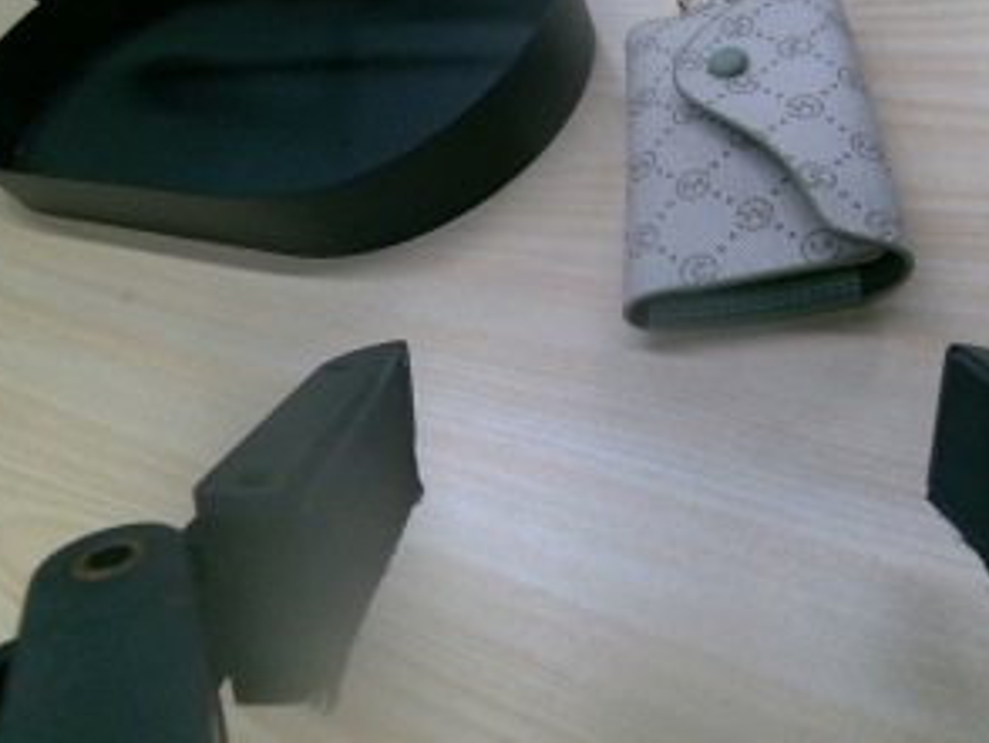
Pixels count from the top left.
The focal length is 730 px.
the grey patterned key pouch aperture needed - 6 cm
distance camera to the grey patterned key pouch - 16 cm
